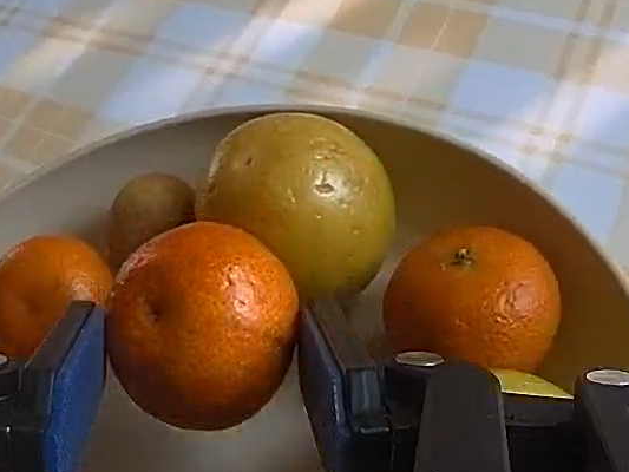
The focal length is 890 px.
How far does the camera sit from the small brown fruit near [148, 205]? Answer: 21.3 centimetres
